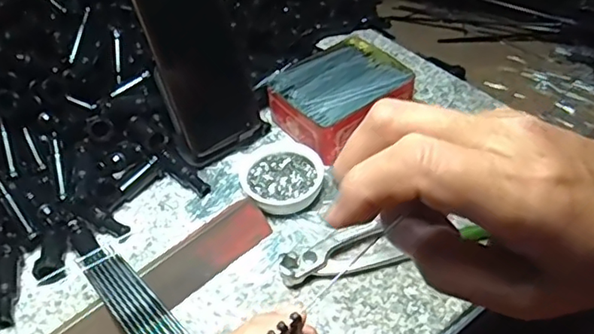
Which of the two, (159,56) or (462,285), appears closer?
(462,285)

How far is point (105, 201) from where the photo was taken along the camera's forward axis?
0.510 m

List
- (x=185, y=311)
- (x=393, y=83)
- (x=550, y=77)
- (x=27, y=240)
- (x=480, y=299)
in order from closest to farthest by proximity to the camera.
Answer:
(x=480, y=299) → (x=185, y=311) → (x=27, y=240) → (x=393, y=83) → (x=550, y=77)

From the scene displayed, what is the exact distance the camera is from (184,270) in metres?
0.460

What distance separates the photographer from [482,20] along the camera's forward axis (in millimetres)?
745

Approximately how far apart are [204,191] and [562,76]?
1.415ft

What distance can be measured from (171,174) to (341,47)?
0.741 ft

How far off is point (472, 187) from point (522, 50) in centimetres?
59.4

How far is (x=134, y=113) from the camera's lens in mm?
566

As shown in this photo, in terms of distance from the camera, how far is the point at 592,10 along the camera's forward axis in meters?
0.671

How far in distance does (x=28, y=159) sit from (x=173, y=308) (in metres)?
0.218

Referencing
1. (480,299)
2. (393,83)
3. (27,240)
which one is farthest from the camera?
(393,83)

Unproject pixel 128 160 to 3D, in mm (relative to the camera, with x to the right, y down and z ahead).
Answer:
(-163, -6, 556)

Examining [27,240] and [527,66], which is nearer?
[27,240]

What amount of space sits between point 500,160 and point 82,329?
0.356 m

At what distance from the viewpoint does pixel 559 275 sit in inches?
7.56

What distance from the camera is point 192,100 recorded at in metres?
0.534

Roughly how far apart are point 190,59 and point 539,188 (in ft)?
1.334

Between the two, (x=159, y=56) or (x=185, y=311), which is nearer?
(x=185, y=311)

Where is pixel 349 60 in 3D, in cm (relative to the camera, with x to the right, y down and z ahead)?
(5.5, -11.2, 60.4)

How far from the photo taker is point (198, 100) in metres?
0.538

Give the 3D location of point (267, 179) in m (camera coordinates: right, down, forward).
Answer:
(-0.027, 0.011, 0.526)

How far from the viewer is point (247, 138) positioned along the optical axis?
0.560m
